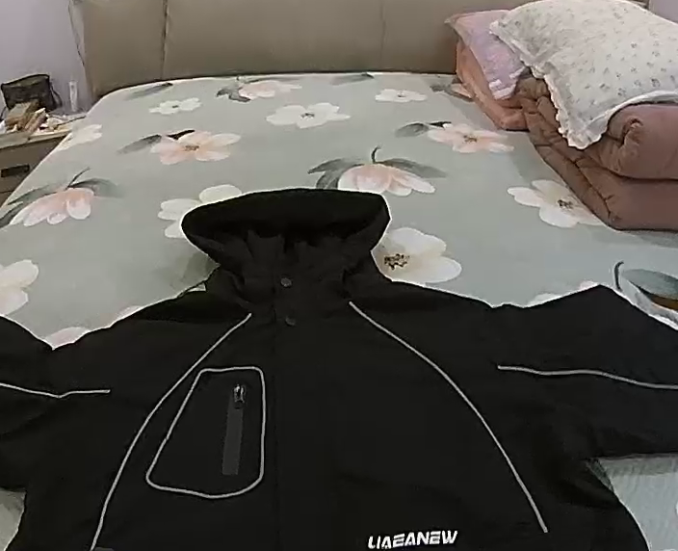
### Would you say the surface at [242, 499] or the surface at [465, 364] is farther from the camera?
surface at [465, 364]

